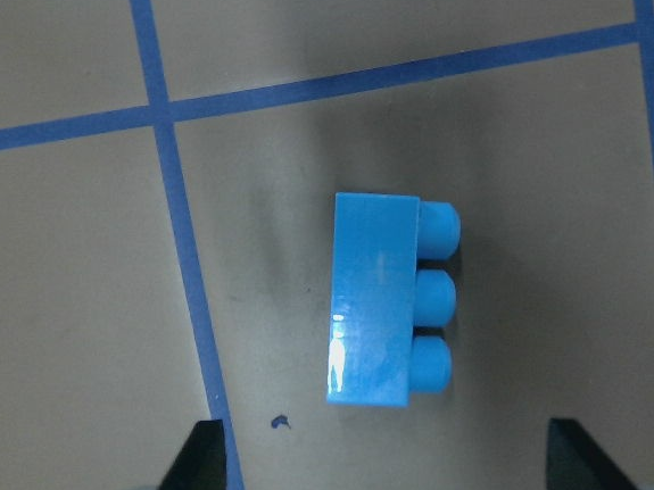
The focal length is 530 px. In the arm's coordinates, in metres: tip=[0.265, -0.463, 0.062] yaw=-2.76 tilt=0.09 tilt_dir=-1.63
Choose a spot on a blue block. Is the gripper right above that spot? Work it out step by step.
Blue block: pixel (382, 297)
Spot straight below the gripper: (372, 366)
Gap right in the picture ~ 0.005 m
Gap up in the picture ~ 0.030 m
Picture right, in the arm's axes = (cos(yaw), sin(yaw)) = (cos(-2.76), sin(-2.76)) = (-0.928, -0.372)
Picture up, in the arm's axes = (-sin(yaw), cos(yaw)) = (0.372, -0.928)
Move = gap right * picture right + gap up * picture up = 0.005 * (-0.928, -0.372) + 0.030 * (0.372, -0.928) = (0.007, -0.030) m
Target = tip + move = (0.265, -0.463) + (0.007, -0.030) = (0.272, -0.493) m
Distance to move = sqrt(0.007**2 + (-0.030)**2) = 0.031 m
Lined up (within 0.02 m)? 0.031 >= 0.02, so no
